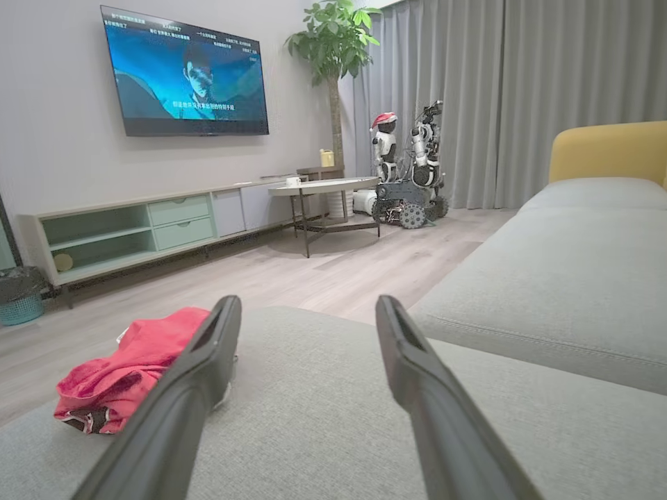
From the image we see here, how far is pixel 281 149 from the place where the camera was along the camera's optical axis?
3.208 meters

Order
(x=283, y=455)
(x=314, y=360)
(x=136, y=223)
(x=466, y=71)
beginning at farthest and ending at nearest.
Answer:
(x=466, y=71) → (x=136, y=223) → (x=314, y=360) → (x=283, y=455)

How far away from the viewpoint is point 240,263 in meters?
2.226

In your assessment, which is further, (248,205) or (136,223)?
(248,205)

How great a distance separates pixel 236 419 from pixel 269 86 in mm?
3169

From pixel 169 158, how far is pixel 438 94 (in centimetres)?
259.8

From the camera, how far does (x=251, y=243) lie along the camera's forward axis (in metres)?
2.804

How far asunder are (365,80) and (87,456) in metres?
4.224

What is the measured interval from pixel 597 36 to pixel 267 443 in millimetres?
3662

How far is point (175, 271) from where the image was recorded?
2.171 metres

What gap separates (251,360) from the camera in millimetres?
416

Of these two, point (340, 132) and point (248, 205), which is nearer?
point (248, 205)

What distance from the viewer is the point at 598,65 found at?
9.169ft

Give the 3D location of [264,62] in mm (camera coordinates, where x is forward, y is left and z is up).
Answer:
(2966, 585, 1572)

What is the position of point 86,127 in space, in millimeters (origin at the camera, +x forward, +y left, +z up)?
(1896, 1418, 710)

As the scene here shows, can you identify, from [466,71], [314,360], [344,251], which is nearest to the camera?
[314,360]

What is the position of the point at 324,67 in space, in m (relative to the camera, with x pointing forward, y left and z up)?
(3.351, 0.094, 1.709)

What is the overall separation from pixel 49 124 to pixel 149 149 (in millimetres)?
567

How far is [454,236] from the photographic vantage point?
250.5cm

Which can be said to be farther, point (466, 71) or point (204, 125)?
point (466, 71)

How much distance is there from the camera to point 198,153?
99.24 inches

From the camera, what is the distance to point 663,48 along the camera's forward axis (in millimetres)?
2556

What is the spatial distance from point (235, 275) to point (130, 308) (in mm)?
593
